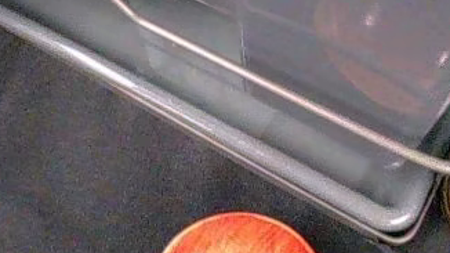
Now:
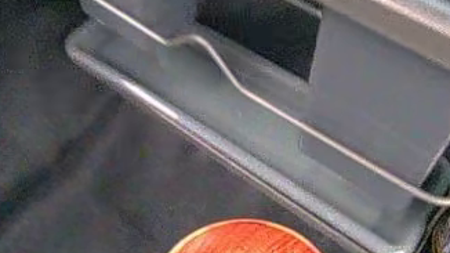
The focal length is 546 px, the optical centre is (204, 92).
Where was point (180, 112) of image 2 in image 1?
[94, 56]
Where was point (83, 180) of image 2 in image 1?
out of view
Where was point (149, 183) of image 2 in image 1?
[62, 153]
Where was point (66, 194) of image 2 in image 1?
out of view
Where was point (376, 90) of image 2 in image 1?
[338, 2]
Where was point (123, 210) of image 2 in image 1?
[30, 194]
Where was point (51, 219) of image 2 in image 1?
out of view
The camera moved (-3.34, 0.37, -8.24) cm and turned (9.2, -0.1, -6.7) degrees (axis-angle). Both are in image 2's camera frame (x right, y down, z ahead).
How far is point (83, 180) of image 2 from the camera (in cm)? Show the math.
In image 1: out of view, so can't triangulate
Estimated depth ≈ 30.5 cm
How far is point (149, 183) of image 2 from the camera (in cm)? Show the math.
In image 1: (62, 153)
Lens distortion: small
Without the rotation = (62, 153) rotated by (-9.2, 0.1, 6.7) degrees = (47, 226)
Shift in x = 47 − 149 = -102 px
Pixels from centre = 47 − 204 = -157 px
Depth = (focal length × move right − pixels from centre × move ahead) / shift = (546 × (-3.34) − (-157) × (-8.24)) / (-102) = (-1823.64 − 1293.68) / (-102) = -3117.32 / (-102) = 30.6 cm
